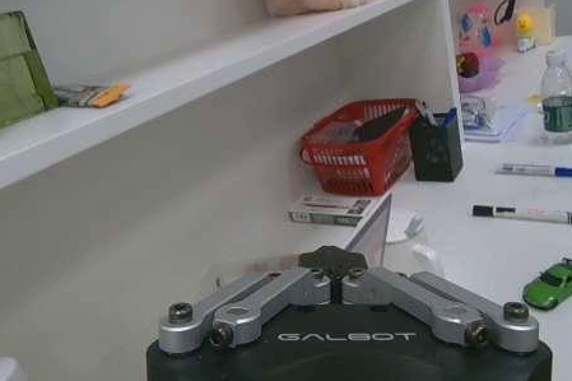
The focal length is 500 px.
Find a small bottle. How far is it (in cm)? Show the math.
Pixel: (559, 100)
Edges: (556, 50), (561, 143)
Apparent size = √((561 − 556)² + (143 − 50)²) = 93 px
Actual size ≈ 17.5 cm
Distance from the camera = focal length × actual size / apparent size = 500 × 17.5 / 93 = 94.1 cm
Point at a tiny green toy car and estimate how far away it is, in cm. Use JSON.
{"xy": [562, 279], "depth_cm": 57.5}
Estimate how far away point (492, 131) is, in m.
1.055
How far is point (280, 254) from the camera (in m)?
0.807
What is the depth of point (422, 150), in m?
0.911
